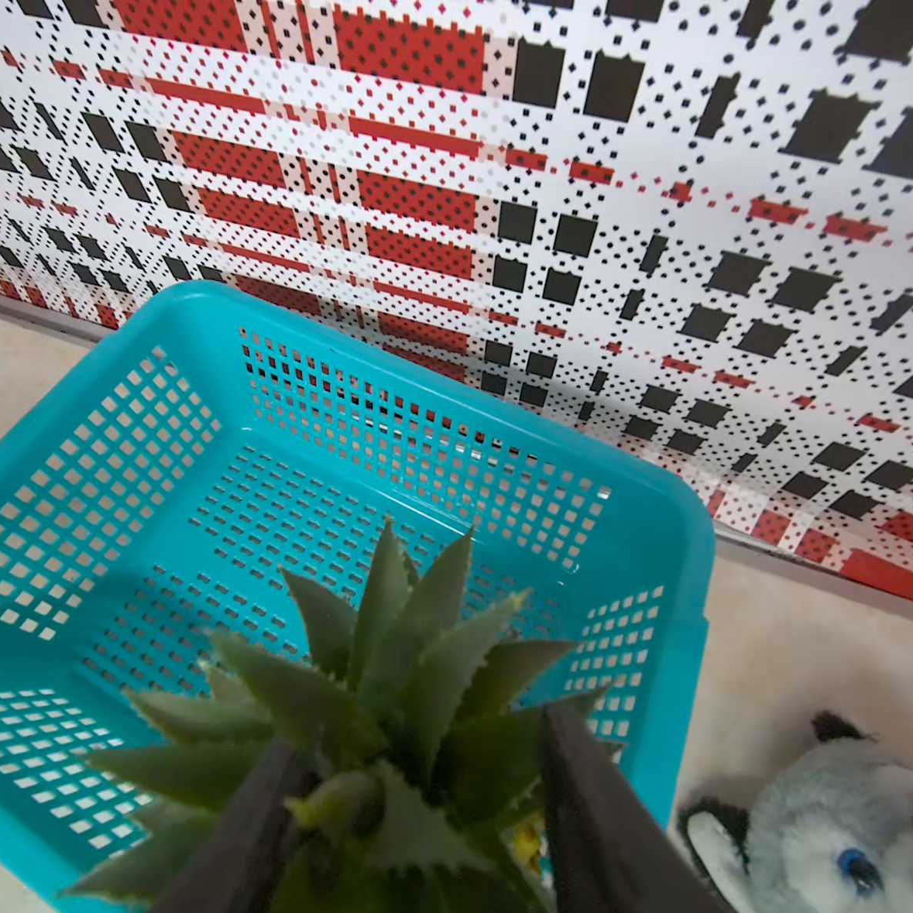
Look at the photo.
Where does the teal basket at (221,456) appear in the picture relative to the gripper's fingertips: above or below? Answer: above
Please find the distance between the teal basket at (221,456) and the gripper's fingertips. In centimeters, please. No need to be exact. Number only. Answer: 34
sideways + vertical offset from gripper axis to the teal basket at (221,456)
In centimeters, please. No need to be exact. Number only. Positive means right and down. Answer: (-16, 9)
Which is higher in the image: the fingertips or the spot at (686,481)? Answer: the spot at (686,481)
